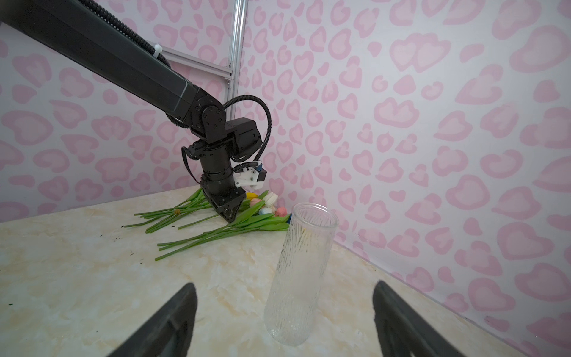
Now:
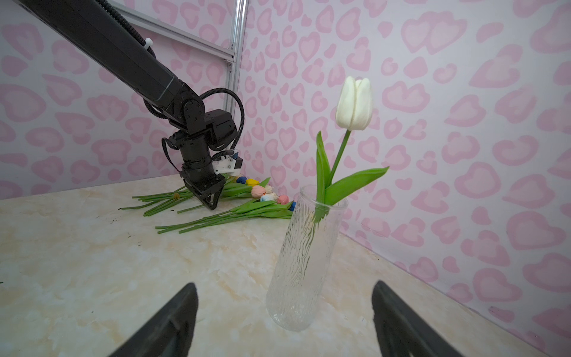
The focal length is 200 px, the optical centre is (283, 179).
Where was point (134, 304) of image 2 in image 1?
[136, 323]
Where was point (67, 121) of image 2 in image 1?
[73, 142]
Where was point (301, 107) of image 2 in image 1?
[297, 121]
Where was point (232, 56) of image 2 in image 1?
[230, 74]
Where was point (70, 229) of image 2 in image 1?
[76, 249]
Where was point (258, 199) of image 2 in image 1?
[256, 212]
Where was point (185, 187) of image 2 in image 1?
[186, 202]
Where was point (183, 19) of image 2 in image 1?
[183, 42]
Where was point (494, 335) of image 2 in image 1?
[489, 345]
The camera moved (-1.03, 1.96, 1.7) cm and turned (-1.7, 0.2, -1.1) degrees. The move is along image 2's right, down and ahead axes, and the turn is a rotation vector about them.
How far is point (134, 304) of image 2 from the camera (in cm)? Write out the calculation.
Match in image 1: (136, 323)
Lens distortion: small, but non-square pixels can throw off triangulation
Estimated depth ≈ 28.3 cm
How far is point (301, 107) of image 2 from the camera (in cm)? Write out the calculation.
Match in image 1: (297, 121)
Lens distortion: small
With the camera's turn undone = (297, 121) rotated by (1.7, -0.2, 1.1) degrees = (298, 115)
Shift in y = 115 - 107 = 8 px, too small to triangulate
Estimated depth ≈ 64.4 cm
